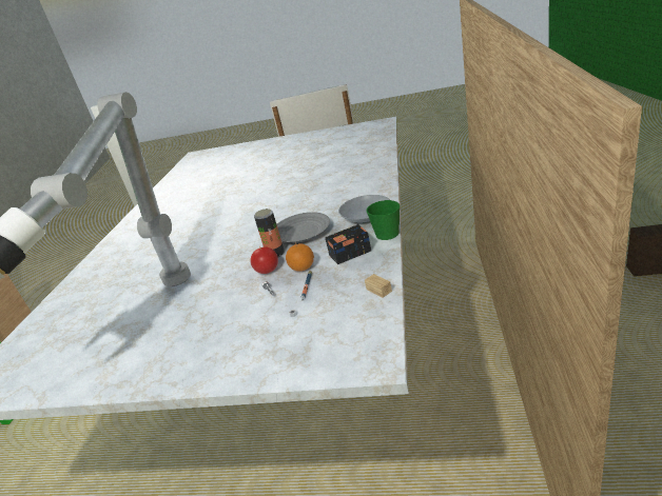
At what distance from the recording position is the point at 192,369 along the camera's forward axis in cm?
104.9

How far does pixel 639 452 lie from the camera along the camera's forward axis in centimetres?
146.9

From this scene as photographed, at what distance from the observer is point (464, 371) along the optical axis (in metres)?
1.874

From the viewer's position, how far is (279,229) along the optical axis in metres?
1.503

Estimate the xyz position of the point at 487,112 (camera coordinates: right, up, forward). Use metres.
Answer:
(0.529, 0.459, 1.673)

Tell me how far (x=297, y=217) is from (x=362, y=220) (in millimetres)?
227

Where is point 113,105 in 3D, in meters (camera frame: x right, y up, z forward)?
(-0.508, 0.332, 1.153)

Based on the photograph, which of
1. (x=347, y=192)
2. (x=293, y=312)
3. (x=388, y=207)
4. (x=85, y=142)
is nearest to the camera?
(x=85, y=142)

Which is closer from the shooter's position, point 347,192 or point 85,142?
point 85,142

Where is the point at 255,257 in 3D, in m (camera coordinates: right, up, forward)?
(-0.196, -0.025, 1.288)

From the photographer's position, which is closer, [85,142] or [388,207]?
[85,142]

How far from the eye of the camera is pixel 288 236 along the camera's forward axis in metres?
1.475

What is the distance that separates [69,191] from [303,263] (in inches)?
22.58

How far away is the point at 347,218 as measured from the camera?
1.434m

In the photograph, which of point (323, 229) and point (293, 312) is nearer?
point (293, 312)

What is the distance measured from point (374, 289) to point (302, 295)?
177mm

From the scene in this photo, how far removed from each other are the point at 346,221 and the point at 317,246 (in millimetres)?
149

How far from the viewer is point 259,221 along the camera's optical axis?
4.347 feet

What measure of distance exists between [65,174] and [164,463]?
1.301m

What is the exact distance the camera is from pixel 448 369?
189.9 centimetres

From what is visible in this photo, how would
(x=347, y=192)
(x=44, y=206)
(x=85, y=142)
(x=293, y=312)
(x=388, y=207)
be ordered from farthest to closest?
(x=347, y=192) > (x=388, y=207) > (x=293, y=312) > (x=85, y=142) > (x=44, y=206)

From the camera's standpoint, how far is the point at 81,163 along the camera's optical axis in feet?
3.075

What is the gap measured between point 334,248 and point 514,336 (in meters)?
0.809
